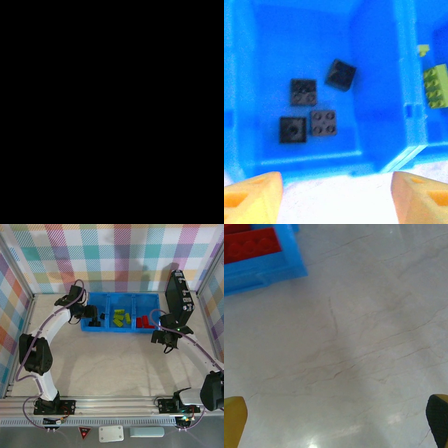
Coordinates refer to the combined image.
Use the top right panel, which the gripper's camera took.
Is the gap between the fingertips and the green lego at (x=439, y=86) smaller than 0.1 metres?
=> No.
